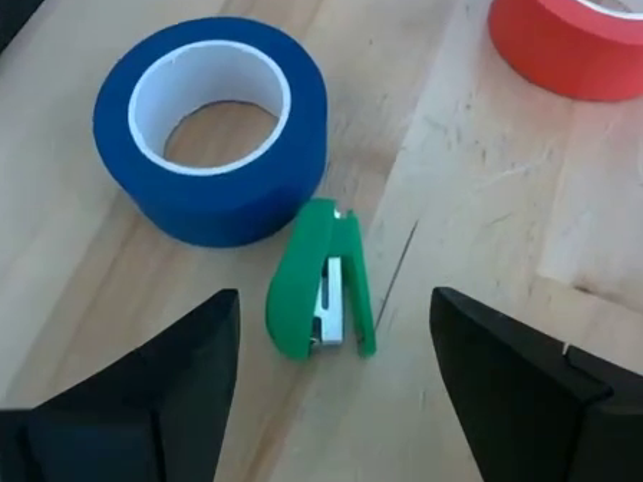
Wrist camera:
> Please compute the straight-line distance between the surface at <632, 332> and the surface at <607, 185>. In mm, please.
42 mm
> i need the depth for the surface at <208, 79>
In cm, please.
13.2 cm
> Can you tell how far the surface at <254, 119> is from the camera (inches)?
5.6 in
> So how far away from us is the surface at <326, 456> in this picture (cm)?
11.0 cm
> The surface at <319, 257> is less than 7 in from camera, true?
yes
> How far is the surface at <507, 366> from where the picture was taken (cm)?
7.6 cm
